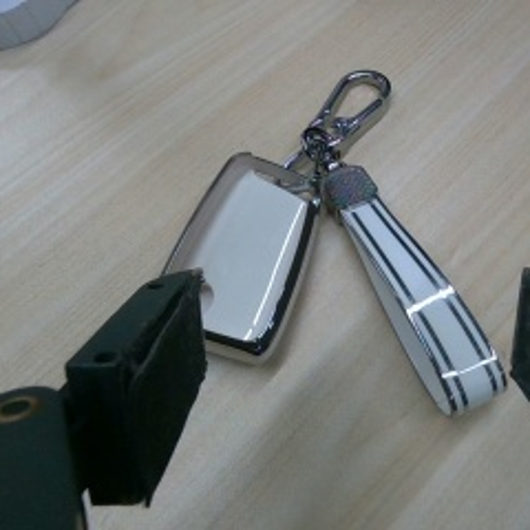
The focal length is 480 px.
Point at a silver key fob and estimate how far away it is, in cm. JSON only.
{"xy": [246, 241], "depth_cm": 15.5}
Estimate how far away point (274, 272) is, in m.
0.151
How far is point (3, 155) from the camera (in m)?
0.189
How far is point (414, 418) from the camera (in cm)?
14.1
